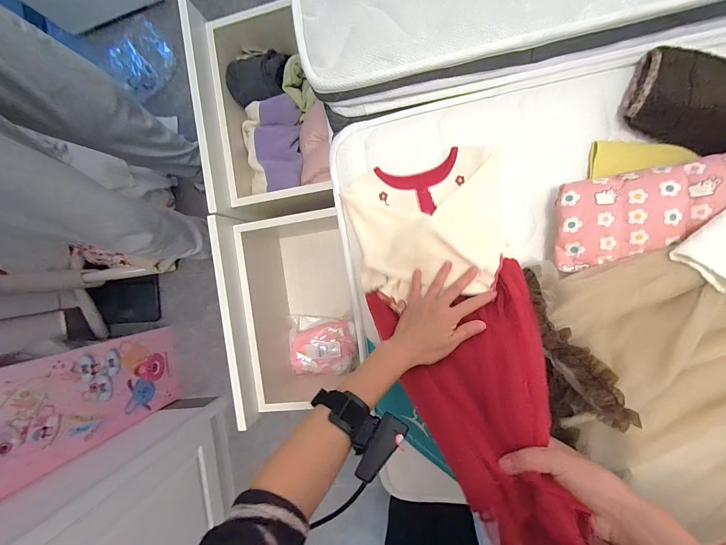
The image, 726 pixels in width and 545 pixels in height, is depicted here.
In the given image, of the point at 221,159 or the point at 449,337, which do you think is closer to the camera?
the point at 449,337

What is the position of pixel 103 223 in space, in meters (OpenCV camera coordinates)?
(-0.525, -0.099, 0.618)

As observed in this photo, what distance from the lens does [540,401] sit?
1.050ft

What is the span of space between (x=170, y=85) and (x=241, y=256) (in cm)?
84.2

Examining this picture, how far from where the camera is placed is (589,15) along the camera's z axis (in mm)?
409

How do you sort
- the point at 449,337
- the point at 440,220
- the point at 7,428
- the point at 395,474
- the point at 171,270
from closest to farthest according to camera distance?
the point at 449,337, the point at 440,220, the point at 395,474, the point at 7,428, the point at 171,270

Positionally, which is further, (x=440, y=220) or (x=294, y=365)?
(x=294, y=365)

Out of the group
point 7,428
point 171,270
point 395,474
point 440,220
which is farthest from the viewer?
point 171,270

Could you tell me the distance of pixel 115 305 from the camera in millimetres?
1149

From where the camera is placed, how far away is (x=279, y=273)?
917mm

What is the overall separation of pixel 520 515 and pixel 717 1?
2.160 feet

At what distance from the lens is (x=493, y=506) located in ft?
0.918

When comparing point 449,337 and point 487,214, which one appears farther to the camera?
point 487,214

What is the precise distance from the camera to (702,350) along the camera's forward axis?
347 mm

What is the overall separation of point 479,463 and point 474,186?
37.9 centimetres

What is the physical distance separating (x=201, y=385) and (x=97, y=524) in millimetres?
474

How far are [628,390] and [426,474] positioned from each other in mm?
319

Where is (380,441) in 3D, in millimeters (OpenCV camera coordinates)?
(19, 183, 331)

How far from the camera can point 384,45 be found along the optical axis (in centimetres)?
45.0

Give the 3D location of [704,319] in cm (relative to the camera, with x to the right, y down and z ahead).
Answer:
(39.0, 5.4, 34.9)

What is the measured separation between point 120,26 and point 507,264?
1.526 m

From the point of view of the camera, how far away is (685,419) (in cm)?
35.4

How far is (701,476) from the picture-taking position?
1.215ft
